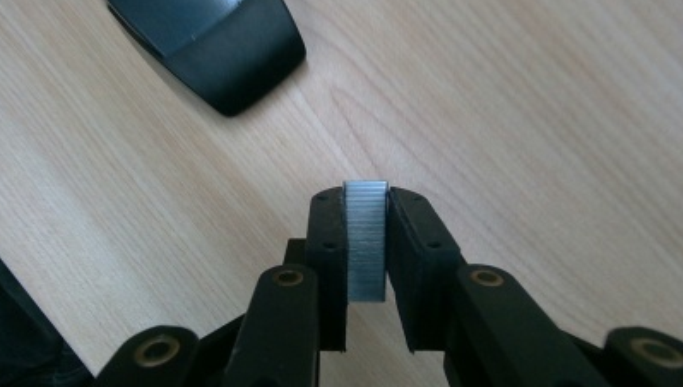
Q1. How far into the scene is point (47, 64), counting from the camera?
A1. 13.9 cm

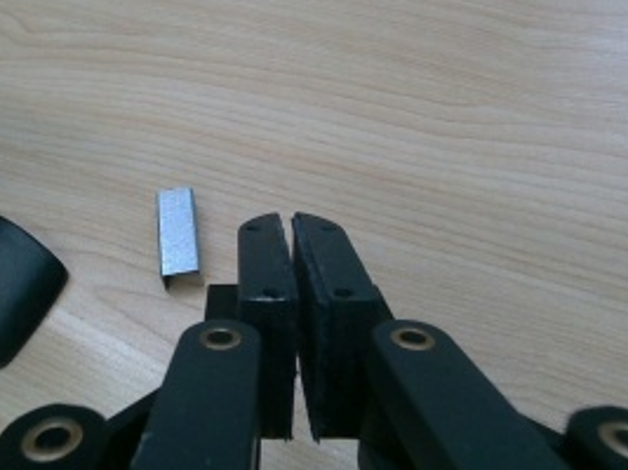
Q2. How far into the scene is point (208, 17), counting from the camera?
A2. 25.2 cm

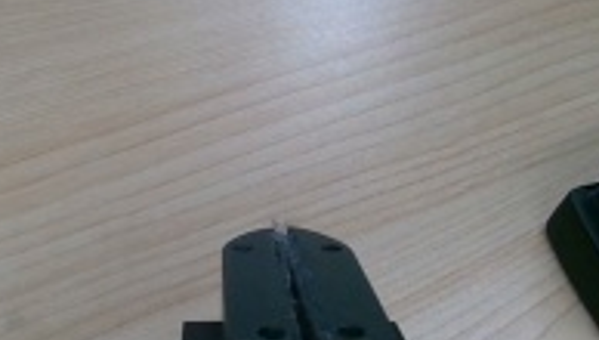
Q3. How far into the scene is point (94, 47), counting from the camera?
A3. 26.0 cm

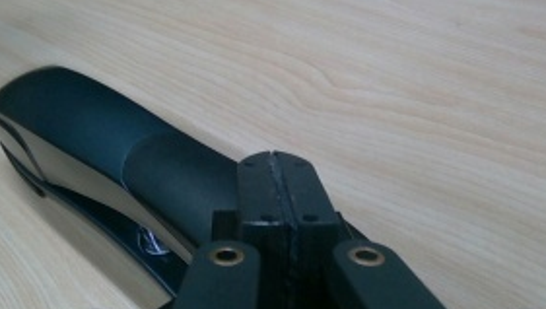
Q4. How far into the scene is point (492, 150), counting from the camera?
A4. 22.2 cm

